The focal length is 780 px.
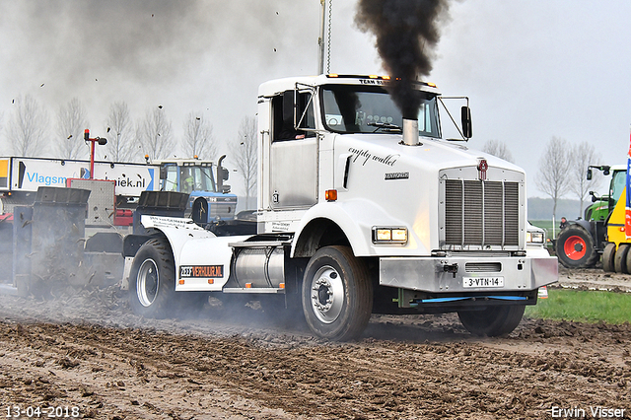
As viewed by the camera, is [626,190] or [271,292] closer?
[271,292]

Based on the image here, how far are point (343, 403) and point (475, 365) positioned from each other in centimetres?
211

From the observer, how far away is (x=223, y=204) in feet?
88.1

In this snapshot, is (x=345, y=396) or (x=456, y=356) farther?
(x=456, y=356)

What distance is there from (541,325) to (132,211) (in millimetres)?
10637

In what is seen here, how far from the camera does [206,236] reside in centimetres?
1173

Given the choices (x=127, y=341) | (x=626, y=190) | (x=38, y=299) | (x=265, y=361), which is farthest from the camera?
(x=626, y=190)

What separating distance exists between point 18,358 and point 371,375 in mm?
3472

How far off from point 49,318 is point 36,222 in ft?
11.7

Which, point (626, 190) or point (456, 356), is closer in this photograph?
point (456, 356)

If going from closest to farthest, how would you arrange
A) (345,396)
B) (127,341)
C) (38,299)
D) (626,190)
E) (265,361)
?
1. (345,396)
2. (265,361)
3. (127,341)
4. (38,299)
5. (626,190)

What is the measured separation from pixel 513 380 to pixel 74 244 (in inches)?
392

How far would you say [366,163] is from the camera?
9.09m

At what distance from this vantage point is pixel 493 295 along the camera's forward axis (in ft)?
28.5

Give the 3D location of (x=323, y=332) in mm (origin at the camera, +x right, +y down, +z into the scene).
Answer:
(96, 1400, 8844)

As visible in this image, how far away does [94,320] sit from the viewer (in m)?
10.9

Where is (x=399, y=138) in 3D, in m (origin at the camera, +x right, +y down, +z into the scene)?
(1.04, -0.88, 9.57)

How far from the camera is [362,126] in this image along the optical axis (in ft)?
32.0

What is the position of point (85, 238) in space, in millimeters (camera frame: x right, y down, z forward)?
(-4330, 528, 14578)

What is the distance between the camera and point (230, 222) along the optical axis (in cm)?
1173

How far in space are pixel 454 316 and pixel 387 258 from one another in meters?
4.27

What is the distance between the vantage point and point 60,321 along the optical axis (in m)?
10.7

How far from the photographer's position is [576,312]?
1235 centimetres
